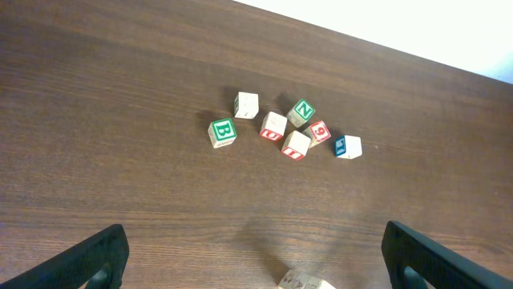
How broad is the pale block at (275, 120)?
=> 0.033 m
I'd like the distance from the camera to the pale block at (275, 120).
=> 0.394 m
